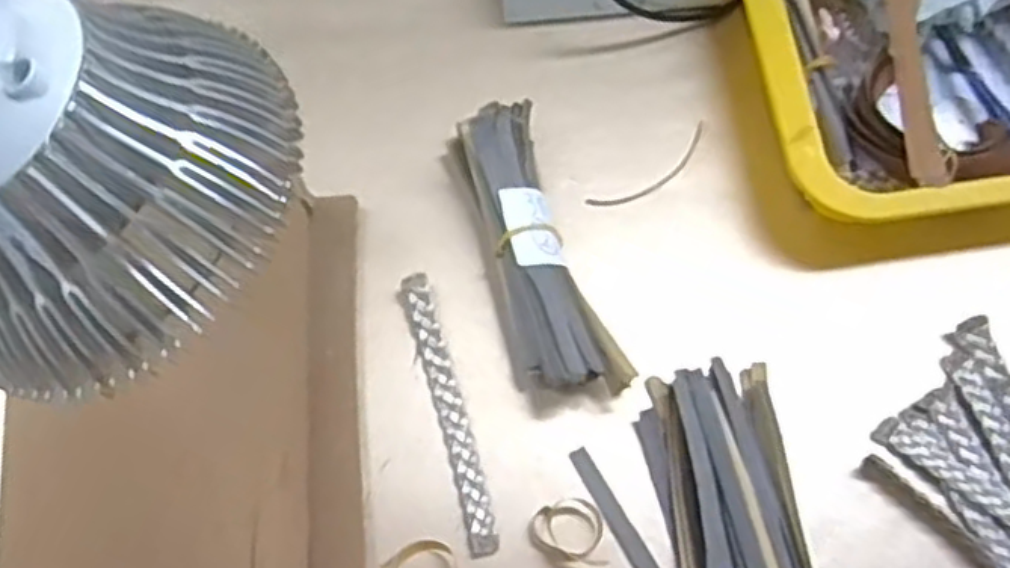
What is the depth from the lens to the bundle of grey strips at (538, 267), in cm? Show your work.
Opposite edges: (472, 114), (581, 391)
True size across the view ≈ 14.3 cm
Apparent size = √((581 − 472)² + (391 − 114)²) = 298 px
Focal length ≈ 940 px
Distance from the camera = focal length × true size ÷ apparent size = 940 × 14.3 ÷ 298 = 45.1 cm
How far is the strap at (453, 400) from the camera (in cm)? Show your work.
Opposite edges: (409, 275), (489, 557)
True size across the view ≈ 13.8 cm
Apparent size = √((489 − 409)² + (557 − 275)²) = 293 px
Distance from the camera = focal length × true size ÷ apparent size = 940 × 13.8 ÷ 293 = 44.3 cm
